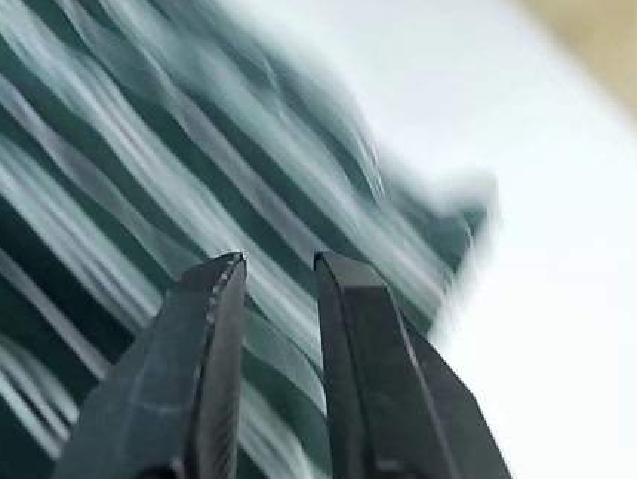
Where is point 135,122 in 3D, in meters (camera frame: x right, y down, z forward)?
(-0.065, -0.042, 0.155)

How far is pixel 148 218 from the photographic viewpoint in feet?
0.467

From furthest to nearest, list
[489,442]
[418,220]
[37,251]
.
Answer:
[418,220] > [37,251] > [489,442]

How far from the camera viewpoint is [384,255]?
0.182 m

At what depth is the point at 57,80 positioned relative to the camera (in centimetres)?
14.8

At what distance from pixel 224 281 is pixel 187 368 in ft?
0.078

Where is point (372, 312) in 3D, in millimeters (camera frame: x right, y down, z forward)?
(8, 11, 71)

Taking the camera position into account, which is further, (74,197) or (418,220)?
(418,220)

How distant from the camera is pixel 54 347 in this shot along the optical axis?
0.113 m

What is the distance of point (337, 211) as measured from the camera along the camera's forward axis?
18.1 cm

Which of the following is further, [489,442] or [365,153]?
[365,153]

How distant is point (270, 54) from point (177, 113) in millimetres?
58

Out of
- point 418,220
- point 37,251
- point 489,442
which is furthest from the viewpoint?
point 418,220

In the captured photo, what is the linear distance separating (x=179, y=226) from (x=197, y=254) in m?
0.012

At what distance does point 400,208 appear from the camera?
197 millimetres

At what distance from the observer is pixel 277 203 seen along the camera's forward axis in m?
0.170

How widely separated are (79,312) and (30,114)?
6.8cm

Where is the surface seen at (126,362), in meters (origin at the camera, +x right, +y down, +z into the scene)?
(-0.027, 0.017, 0.060)

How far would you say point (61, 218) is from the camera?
12.7 cm

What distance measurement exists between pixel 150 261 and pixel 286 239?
5.1cm

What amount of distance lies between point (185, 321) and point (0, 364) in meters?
0.075

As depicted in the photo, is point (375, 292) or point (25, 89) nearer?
point (375, 292)

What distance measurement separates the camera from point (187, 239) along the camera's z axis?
0.146 meters
